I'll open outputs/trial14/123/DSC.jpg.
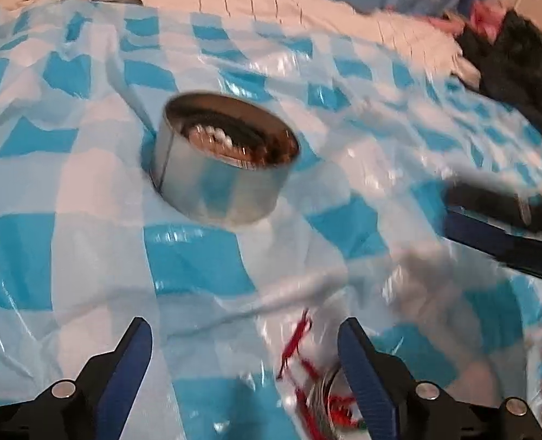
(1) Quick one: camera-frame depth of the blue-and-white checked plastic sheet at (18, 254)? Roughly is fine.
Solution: 14 cm
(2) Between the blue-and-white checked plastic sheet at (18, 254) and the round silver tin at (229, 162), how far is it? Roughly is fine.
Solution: 13 cm
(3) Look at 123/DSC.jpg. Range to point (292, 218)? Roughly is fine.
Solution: 24 cm
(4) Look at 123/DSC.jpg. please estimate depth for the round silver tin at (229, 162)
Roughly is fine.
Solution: 19 cm
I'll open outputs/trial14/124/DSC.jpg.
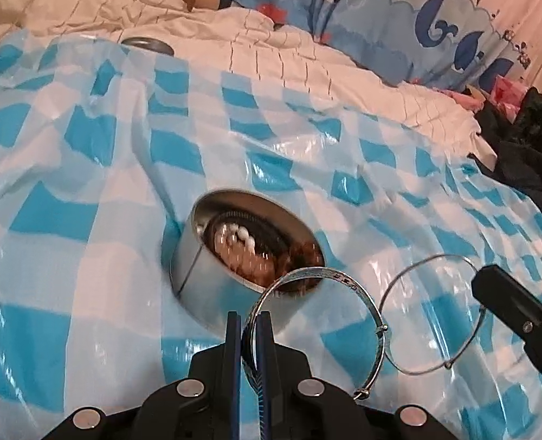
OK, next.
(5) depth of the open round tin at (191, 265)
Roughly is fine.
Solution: 20 cm
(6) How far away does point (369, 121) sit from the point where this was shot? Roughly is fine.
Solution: 55 cm
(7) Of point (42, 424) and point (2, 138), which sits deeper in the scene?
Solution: point (2, 138)
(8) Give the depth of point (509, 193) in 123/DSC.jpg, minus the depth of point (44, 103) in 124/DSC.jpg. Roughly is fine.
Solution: -13 cm
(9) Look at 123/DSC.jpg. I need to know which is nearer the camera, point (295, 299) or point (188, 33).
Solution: point (295, 299)
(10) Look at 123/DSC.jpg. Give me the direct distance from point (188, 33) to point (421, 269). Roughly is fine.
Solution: 45 cm
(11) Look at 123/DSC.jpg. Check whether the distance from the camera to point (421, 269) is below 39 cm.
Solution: yes
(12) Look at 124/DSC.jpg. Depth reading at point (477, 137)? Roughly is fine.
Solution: 90 cm
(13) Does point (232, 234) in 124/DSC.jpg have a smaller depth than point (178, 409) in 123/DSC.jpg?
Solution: no
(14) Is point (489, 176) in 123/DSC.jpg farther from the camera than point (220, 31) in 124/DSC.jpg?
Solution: no
